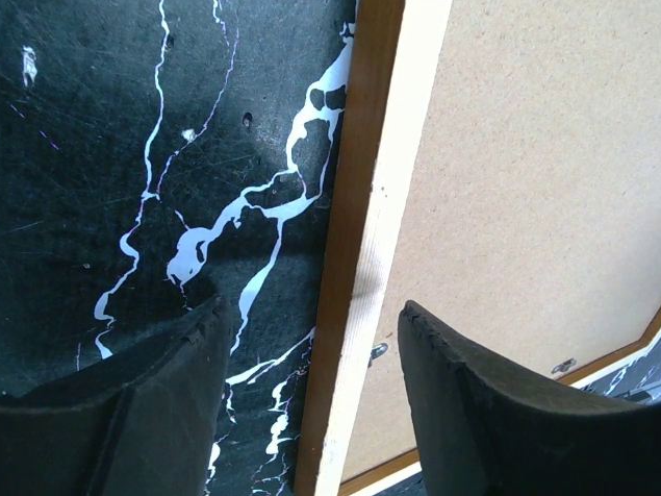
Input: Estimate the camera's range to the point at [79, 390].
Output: 71 mm.
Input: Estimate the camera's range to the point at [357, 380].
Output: 186 mm.
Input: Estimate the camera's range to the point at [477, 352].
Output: 98 mm.
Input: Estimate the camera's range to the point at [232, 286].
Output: 152 mm.
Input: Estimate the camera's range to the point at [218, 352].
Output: 128 mm.
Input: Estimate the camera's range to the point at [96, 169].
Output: 111 mm.
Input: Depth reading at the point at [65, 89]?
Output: 98 mm.
